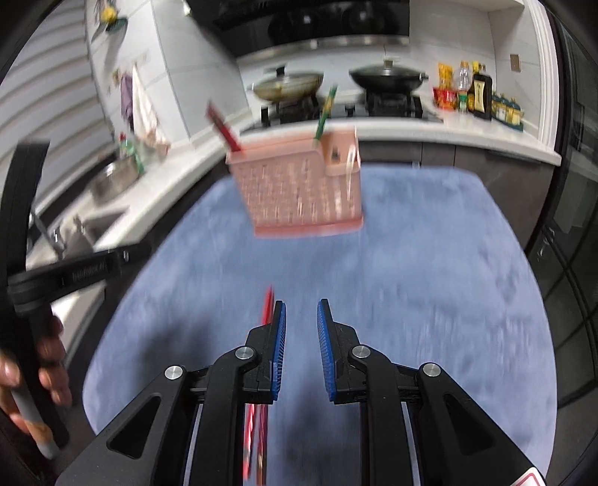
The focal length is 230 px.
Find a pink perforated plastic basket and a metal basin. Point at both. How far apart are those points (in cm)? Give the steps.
Pink perforated plastic basket: pixel (299, 186), depth ≈ 31.4 cm
Metal basin: pixel (117, 176), depth ≈ 60.8 cm
Difference across the image ≈ 68.5 cm
Depth difference = 60.8 - 31.4 = 29.4 cm
Total distance = √(difference across the image² + depth difference²) = √(68.5² + 29.4²) = 74.5 cm
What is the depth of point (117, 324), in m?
0.306
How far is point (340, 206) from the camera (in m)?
0.334
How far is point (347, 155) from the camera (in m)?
0.330
